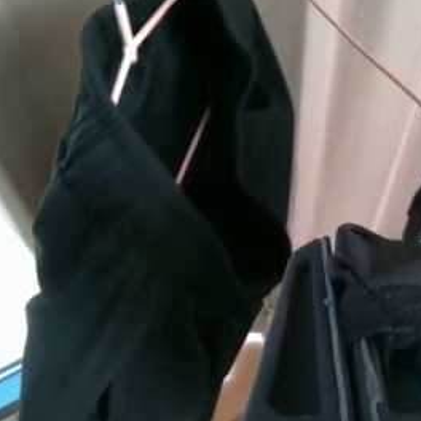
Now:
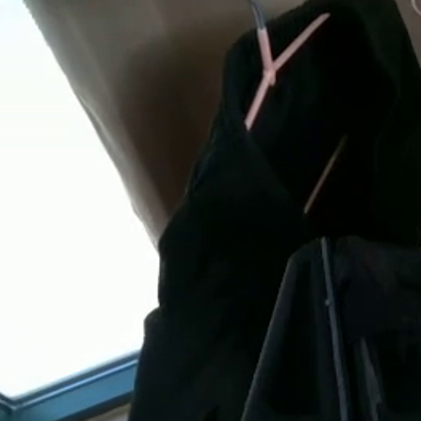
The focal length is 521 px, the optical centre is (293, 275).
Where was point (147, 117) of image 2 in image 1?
out of view
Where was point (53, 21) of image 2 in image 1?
out of view
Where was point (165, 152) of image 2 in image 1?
[17, 142]
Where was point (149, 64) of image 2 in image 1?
out of view
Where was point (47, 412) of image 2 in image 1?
out of view
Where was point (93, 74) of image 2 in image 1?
out of view
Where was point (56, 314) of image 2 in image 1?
out of view
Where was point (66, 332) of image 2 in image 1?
out of view
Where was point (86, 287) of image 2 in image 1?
out of view
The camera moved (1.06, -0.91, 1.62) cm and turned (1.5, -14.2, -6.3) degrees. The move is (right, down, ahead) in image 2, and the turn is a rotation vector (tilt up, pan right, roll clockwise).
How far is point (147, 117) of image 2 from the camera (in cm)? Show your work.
Same point in image 1: out of view, so can't triangulate
Estimated depth ≈ 48.1 cm
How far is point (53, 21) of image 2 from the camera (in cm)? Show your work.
Same point in image 1: out of view, so can't triangulate
Estimated depth ≈ 38.3 cm
